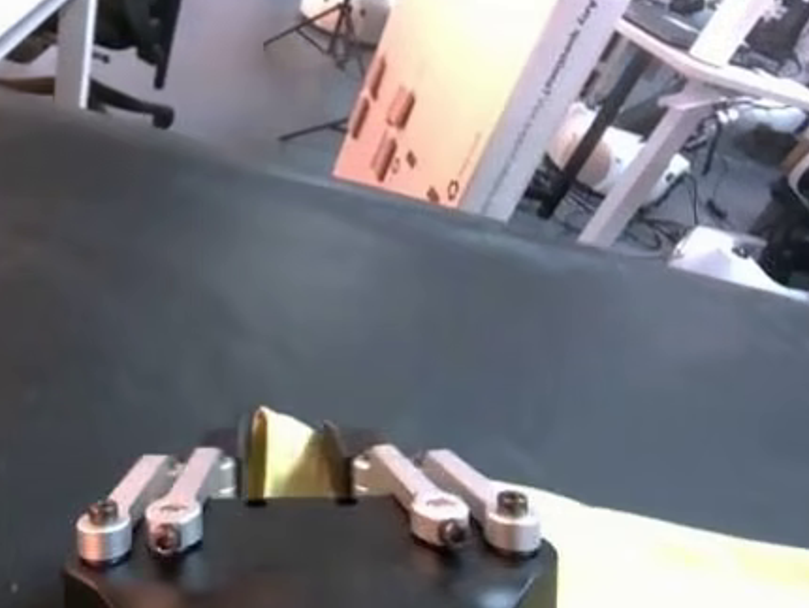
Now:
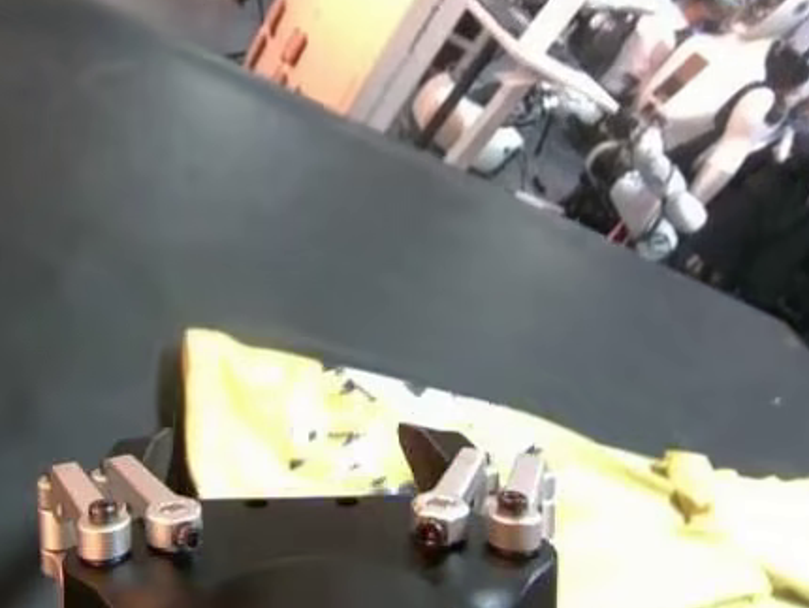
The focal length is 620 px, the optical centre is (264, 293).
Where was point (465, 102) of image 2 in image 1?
[613, 131]
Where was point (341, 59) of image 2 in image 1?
[459, 111]
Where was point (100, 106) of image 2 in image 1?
[55, 301]
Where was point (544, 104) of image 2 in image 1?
[720, 119]
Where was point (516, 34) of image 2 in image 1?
[684, 46]
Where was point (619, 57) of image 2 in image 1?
[800, 44]
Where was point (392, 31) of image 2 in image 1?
[520, 70]
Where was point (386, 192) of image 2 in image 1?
[574, 350]
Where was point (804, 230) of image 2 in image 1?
out of view
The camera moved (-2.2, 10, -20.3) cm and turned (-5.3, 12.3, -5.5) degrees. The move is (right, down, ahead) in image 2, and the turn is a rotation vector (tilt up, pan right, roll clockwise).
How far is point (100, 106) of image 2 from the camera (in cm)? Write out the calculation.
Match in image 1: (55, 301)
Lens distortion: small
Without the rotation = (55, 301) rotated by (5.3, -12.3, 5.5) degrees = (-106, 212)
Disparity in x = -106 − 100 = -206 px
Pixels from centre = -106 − 264 = -370 px
Depth = (focal length × move right − pixels from centre × move ahead) ÷ disparity = (620 × (-2.2) − (-370) × (-20.3)) ÷ (-206) = (-1364 − 7511) ÷ (-206) = -8875 ÷ (-206) = 43.1 cm
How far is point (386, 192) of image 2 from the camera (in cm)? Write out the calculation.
Match in image 1: (574, 350)
Lens distortion: small
Without the rotation = (574, 350) rotated by (5.3, -12.3, 5.5) degrees = (417, 311)
Disparity in y = 311 − 192 = 119 px
Pixels from centre = 311 − 293 = 18 px
Depth = (focal length × move down − pixels from centre × move ahead) ÷ disparity = (620 × 10 − 18 × (-20.3)) ÷ 119 = (6200 − (-365.4)) ÷ 119 = 6565.4 ÷ 119 = 55.2 cm
